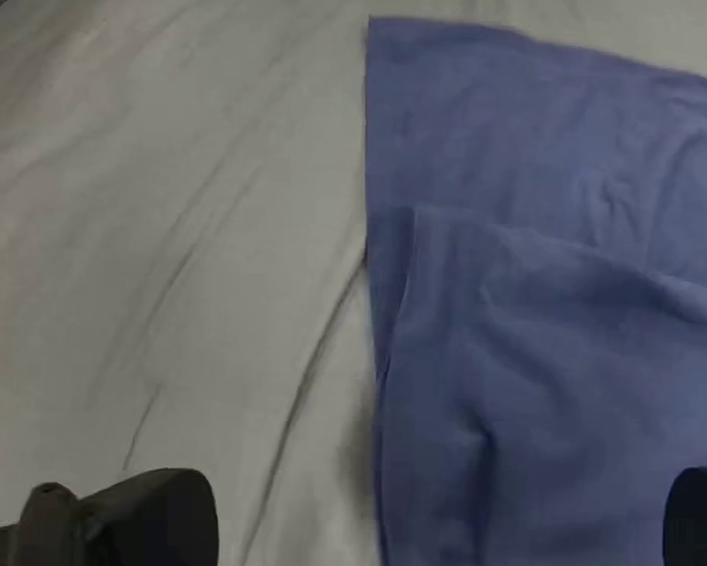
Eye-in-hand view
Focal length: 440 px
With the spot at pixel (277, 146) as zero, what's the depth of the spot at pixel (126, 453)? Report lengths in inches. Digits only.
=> -2.9
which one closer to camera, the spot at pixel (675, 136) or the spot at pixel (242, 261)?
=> spot at pixel (242, 261)
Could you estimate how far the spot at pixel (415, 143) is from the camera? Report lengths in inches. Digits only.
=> 9.1
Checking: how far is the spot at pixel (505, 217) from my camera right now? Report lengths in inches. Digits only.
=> 8.2
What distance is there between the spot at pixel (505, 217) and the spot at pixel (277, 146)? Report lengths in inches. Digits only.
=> 5.0
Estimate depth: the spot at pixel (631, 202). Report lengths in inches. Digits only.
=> 8.5
